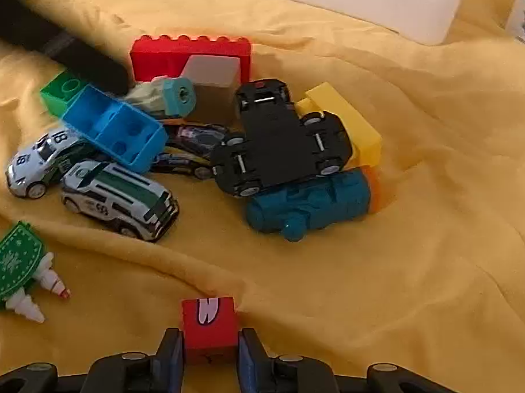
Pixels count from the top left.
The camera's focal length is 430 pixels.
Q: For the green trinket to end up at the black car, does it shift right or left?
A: right
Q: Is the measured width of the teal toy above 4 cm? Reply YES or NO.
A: NO
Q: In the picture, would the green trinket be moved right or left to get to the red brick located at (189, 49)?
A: right
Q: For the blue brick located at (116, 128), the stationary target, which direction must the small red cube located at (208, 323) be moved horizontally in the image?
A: left
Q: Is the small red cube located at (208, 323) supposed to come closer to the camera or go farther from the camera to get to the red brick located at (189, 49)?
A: farther
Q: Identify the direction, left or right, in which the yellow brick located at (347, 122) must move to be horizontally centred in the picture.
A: left
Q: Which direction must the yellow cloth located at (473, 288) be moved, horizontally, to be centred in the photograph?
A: left
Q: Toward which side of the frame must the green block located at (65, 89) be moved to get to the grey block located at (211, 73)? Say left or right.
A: right
